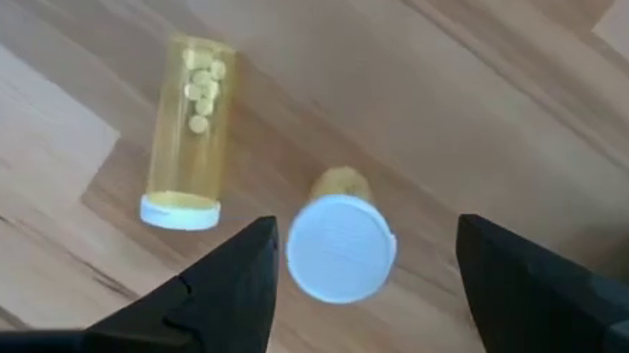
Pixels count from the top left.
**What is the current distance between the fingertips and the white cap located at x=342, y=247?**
0.9 cm

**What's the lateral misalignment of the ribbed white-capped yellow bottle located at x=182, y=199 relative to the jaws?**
6.3 cm left

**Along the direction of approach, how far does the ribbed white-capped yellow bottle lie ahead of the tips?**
5.0 cm

